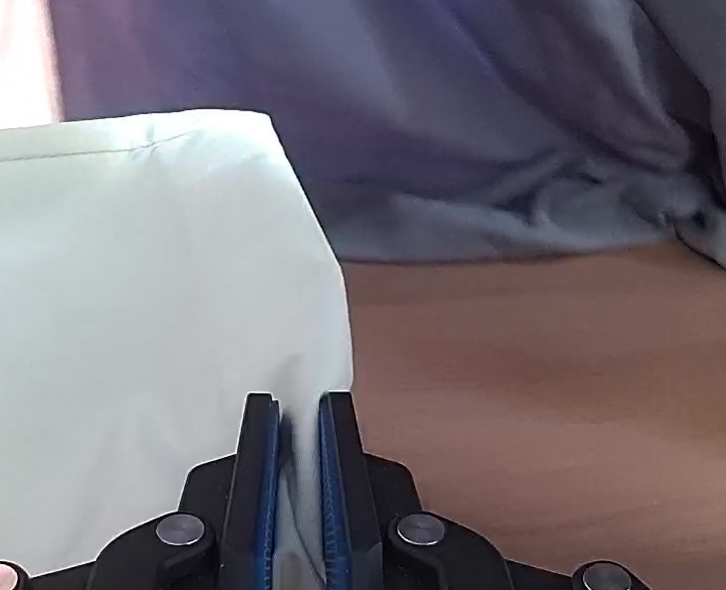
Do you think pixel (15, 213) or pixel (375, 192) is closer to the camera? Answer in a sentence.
It looks like pixel (15, 213) is nearer.
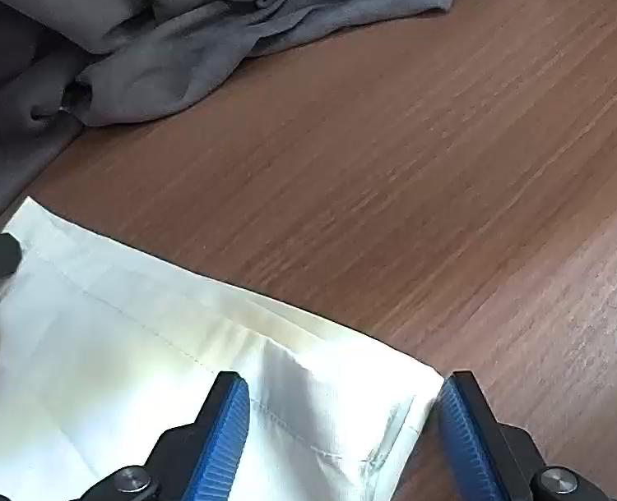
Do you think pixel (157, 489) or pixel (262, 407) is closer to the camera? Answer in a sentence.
It looks like pixel (157, 489) is nearer.
